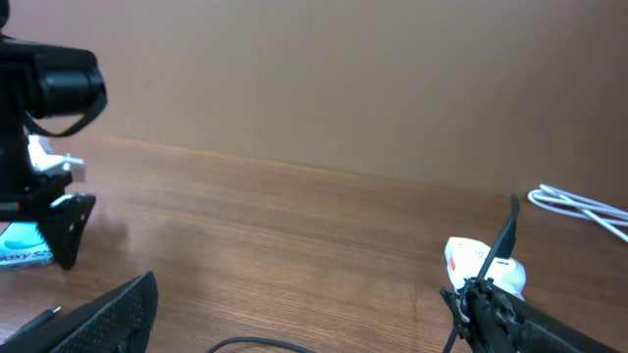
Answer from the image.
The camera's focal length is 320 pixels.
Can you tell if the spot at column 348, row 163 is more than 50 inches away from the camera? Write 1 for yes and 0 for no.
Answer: 0
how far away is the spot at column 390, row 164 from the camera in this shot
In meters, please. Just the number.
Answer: 0.633
